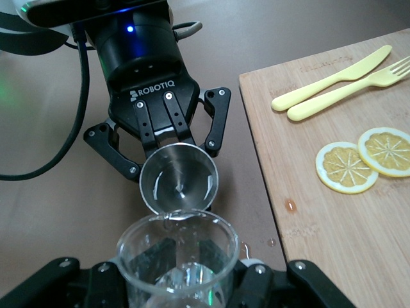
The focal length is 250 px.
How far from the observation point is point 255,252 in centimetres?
25.1

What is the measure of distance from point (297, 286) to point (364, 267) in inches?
5.88

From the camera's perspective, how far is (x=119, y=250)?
0.115 metres

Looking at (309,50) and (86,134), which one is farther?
(309,50)

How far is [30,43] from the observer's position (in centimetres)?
24.4

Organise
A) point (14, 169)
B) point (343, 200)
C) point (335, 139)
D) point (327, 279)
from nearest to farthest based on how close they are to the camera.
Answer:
1. point (327, 279)
2. point (343, 200)
3. point (335, 139)
4. point (14, 169)

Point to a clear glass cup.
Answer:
(177, 261)

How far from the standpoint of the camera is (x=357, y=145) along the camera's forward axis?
0.260 meters

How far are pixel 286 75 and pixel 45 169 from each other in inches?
12.17

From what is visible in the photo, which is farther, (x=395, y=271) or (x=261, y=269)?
(x=395, y=271)

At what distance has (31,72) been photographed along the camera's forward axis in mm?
578

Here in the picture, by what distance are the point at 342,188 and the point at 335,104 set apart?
0.370 ft

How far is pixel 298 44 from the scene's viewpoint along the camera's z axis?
0.398 m

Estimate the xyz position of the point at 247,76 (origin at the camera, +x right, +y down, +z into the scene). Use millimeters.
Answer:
(60, -114, 361)

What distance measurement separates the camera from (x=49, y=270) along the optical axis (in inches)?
3.86

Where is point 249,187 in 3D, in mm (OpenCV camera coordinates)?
(51, 37, 290)

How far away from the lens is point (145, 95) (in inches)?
8.56

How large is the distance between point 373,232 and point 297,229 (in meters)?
0.064
